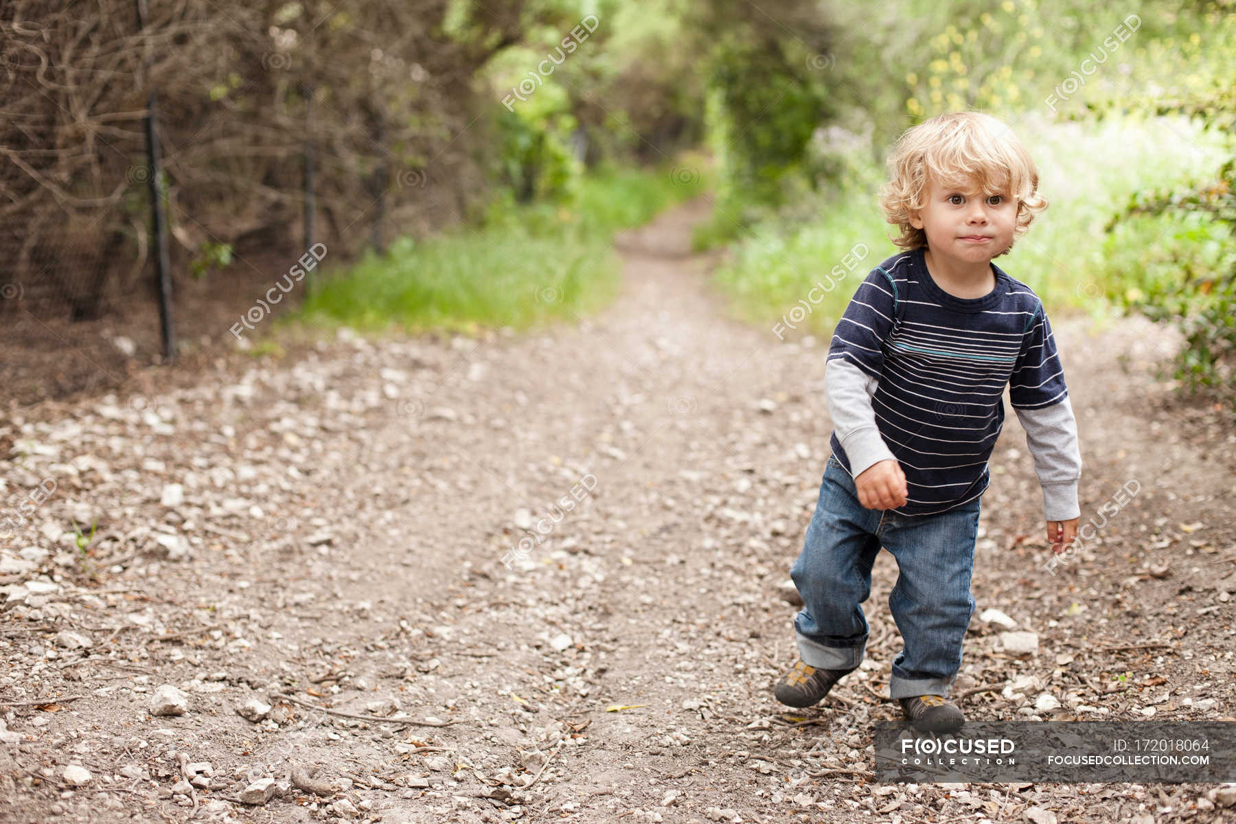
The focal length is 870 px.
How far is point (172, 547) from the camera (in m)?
3.285
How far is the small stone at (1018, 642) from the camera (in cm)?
285.7
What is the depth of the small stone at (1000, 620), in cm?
303.7
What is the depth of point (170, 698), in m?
2.361
